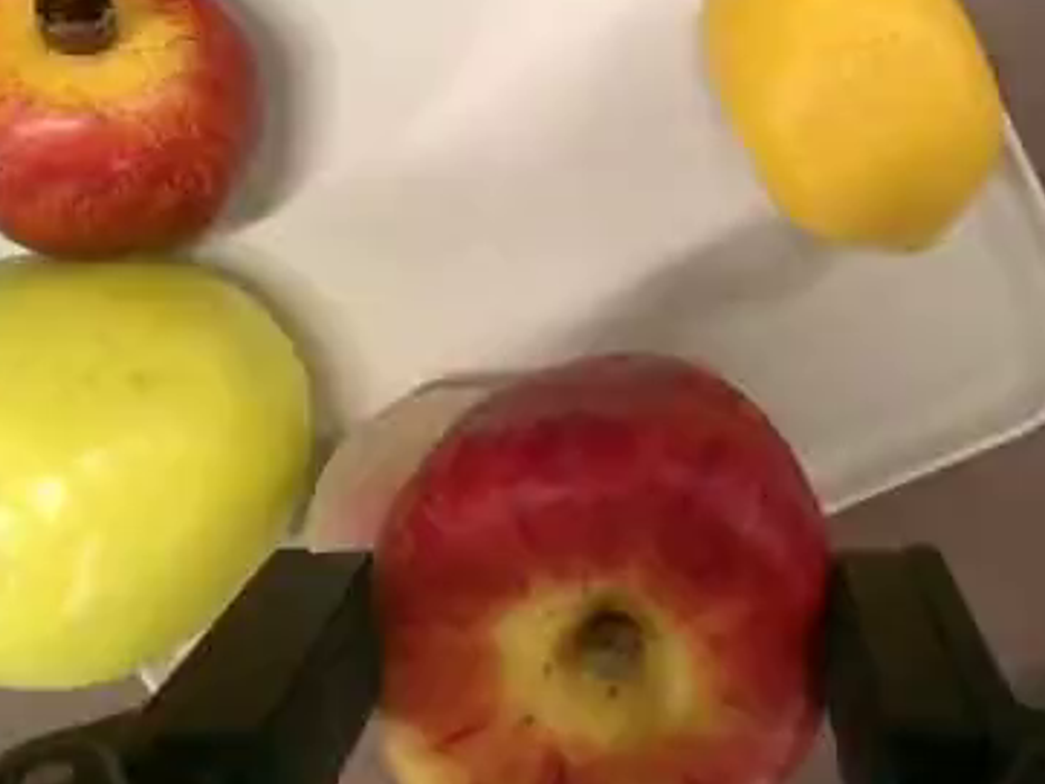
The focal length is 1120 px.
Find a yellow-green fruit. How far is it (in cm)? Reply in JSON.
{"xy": [59, 470], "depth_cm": 24.5}
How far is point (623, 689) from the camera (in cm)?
13.1
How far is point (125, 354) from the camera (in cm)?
25.8
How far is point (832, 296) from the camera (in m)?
0.30
